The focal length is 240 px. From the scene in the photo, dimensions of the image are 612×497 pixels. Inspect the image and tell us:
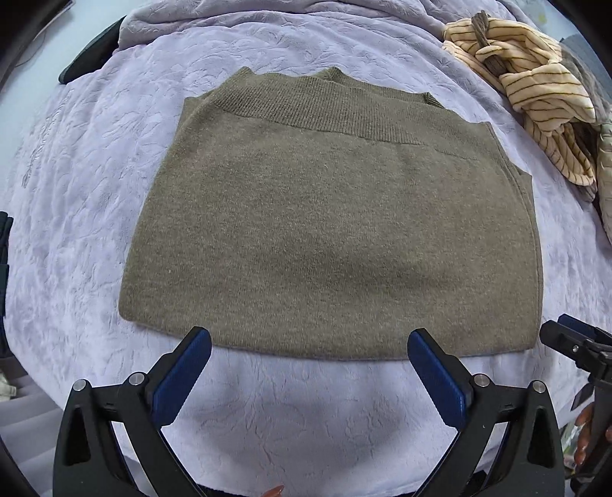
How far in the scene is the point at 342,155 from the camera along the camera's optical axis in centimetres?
19.7

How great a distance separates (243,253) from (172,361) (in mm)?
109

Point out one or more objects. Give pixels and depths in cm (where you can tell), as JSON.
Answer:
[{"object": "folded olive-brown knit sweater", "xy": [337, 213], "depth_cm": 18.1}, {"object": "lilac bed cover", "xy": [95, 161]}, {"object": "cream striped garment", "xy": [536, 95]}]

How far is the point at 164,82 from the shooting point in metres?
0.205

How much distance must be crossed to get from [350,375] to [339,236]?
10.6 cm

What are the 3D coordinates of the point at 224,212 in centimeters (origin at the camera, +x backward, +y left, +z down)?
(-17.5, 6.6, -3.7)

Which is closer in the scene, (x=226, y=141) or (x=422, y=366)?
(x=422, y=366)

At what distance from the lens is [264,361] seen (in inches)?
6.34

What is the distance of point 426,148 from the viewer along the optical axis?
205mm

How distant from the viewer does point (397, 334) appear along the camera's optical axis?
0.169 meters

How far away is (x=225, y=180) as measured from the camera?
0.590 ft

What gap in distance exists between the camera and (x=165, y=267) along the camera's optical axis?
0.160 m

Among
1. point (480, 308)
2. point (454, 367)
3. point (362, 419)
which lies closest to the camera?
point (454, 367)

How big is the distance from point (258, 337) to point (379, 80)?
12.32 inches

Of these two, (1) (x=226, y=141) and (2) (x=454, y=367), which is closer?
(2) (x=454, y=367)

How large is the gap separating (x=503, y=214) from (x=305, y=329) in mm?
252

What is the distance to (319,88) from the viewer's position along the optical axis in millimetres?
204

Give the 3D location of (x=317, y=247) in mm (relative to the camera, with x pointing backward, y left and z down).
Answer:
(-175, -7, -9)
